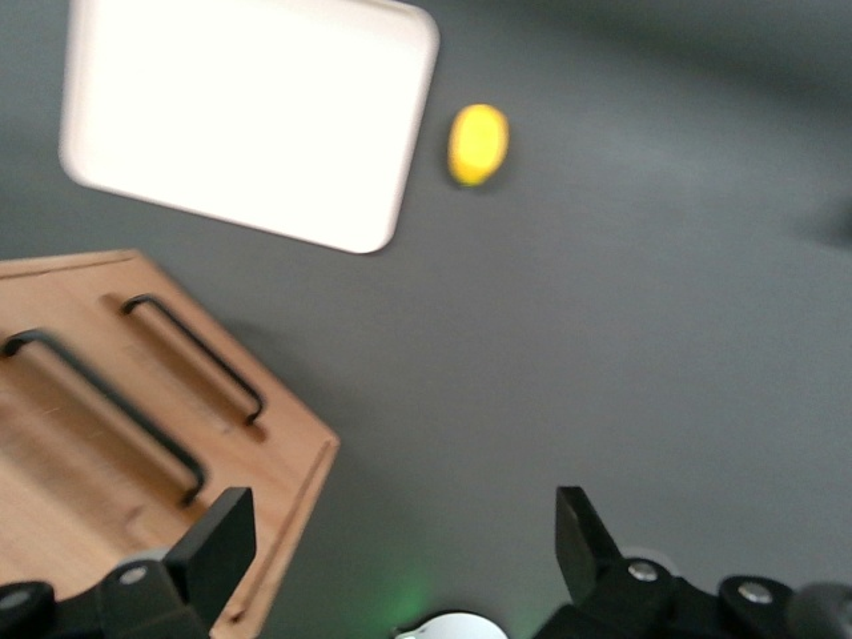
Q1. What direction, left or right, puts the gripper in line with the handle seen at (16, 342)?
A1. Left

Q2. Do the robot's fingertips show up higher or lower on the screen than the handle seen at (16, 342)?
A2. Lower

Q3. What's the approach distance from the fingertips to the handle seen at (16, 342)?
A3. Approximately 19.4 centimeters

